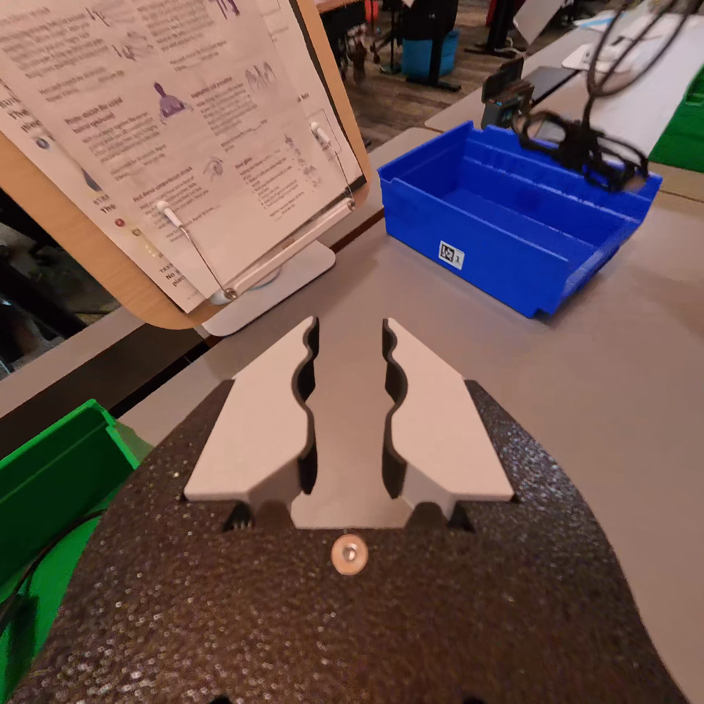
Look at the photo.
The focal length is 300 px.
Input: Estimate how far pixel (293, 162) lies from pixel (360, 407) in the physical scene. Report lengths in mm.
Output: 283
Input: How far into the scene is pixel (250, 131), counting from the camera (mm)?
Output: 296
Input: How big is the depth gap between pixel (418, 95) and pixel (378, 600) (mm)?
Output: 2615
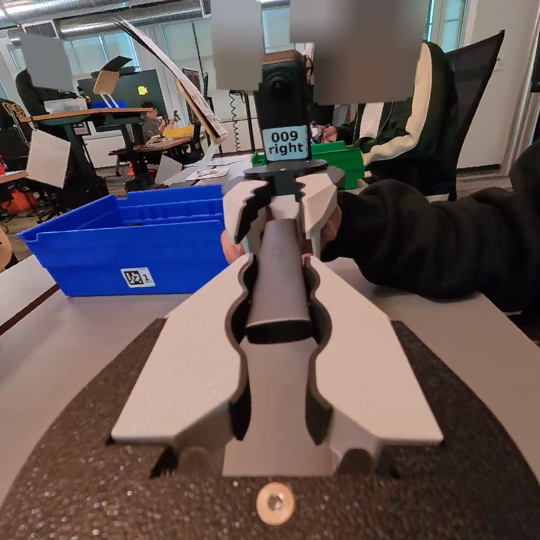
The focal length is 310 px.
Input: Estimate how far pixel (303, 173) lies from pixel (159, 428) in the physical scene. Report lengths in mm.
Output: 228
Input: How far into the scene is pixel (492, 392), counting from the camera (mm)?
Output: 222
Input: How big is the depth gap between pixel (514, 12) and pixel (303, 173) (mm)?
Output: 2862
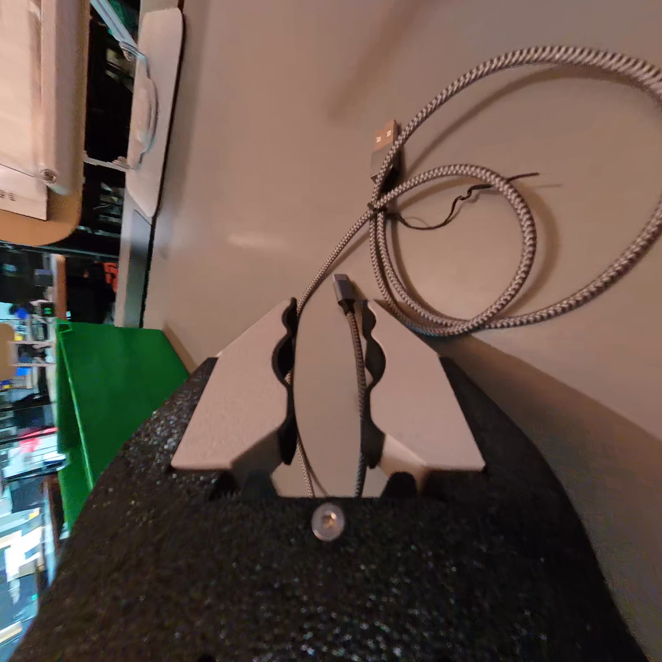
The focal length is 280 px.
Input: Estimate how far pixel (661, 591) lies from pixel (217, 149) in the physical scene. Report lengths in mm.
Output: 370
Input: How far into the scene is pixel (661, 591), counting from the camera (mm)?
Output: 85
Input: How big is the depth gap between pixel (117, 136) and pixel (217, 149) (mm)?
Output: 1080
